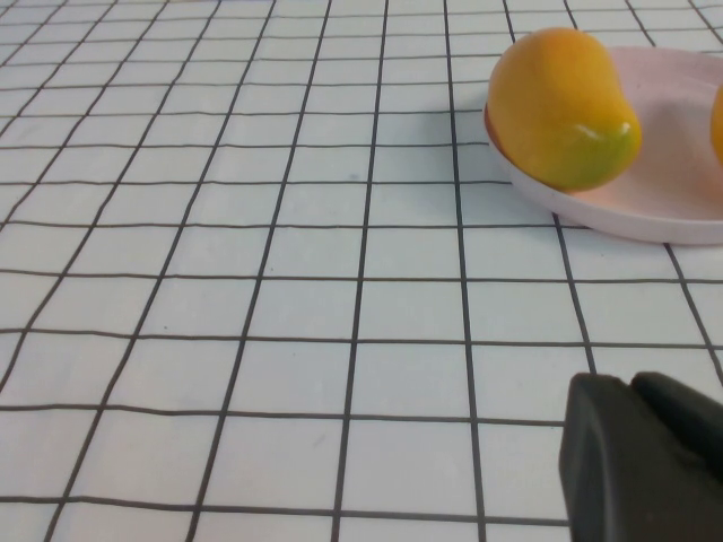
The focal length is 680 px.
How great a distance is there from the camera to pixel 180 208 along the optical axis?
0.378 meters

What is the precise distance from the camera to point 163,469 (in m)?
0.255

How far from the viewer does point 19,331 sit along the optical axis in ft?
1.026

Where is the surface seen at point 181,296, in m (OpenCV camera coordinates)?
(-0.084, 0.008, 0.325)

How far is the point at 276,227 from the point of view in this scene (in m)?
0.360

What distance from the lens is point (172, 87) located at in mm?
487

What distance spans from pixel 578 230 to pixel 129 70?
0.354m

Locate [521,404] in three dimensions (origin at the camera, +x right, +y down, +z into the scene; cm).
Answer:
(6.4, 4.9, 26.7)

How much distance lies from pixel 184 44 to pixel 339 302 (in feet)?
1.067

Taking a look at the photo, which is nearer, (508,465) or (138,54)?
(508,465)

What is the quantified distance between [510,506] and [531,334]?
8.2 centimetres

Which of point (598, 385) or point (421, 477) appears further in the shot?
point (421, 477)

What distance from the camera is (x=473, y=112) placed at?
43.5cm

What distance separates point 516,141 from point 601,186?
5.5 centimetres

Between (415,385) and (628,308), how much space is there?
0.103 metres

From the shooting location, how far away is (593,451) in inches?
3.37

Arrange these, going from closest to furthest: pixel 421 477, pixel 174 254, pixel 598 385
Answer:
pixel 598 385, pixel 421 477, pixel 174 254

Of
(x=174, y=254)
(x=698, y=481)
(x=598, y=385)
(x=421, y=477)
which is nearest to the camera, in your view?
(x=698, y=481)

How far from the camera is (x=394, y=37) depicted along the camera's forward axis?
52.6cm

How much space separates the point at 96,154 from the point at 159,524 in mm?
264

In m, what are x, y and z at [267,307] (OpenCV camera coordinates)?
(-0.042, 0.013, 0.315)

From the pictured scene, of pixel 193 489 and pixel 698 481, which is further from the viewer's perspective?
pixel 193 489

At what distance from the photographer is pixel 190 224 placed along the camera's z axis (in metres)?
0.367
